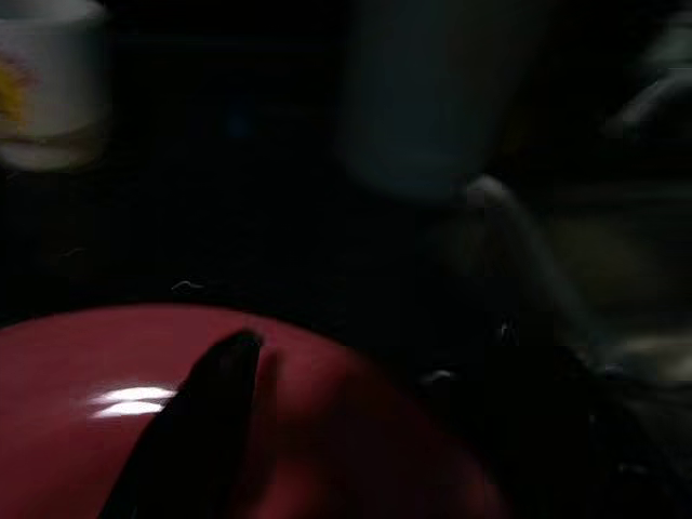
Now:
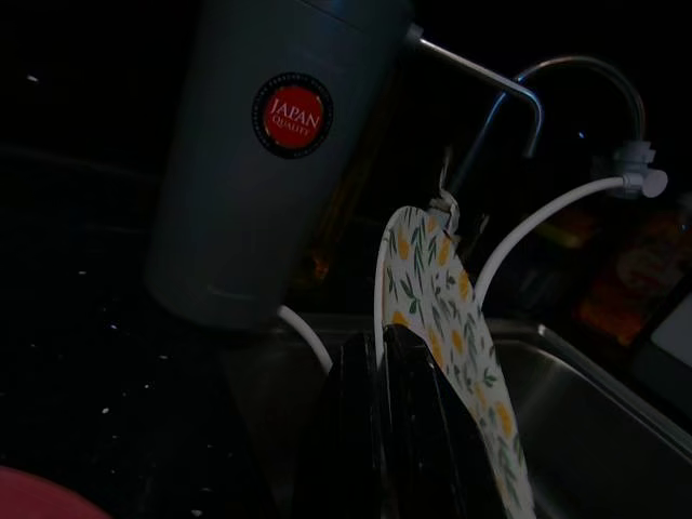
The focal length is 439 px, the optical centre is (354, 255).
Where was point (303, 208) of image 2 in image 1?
[520, 42]
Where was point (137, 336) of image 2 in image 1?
[346, 212]
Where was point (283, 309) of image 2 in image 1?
[483, 179]
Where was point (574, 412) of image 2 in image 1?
out of view
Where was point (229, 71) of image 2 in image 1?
out of view
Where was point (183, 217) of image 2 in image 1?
[378, 77]
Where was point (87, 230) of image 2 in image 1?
[277, 115]
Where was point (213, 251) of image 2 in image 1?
[414, 112]
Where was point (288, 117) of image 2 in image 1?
out of view
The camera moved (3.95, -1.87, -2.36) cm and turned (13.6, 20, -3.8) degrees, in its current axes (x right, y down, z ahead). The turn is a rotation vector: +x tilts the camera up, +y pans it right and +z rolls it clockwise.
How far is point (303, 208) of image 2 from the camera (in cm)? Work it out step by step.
Same point in image 1: (520, 42)
Lens distortion: small
With the camera's turn undone = (520, 42) rotated by (-13.6, -20, 3.8) degrees = (362, 174)
Disparity in x = 362 − 303 = 59 px
Pixels from centre = 362 − 354 = 8 px
Depth = (focal length × move right − pixels from centre × move ahead) / disparity = (439 × 3.95 − 8 × (-2.36)) / 59 = (1734.05 − (-18.88)) / 59 = 1752.93 / 59 = 29.7 cm
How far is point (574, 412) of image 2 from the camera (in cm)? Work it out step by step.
Same point in image 1: out of view, so can't triangulate
Depth by eye ≈ 58.4 cm
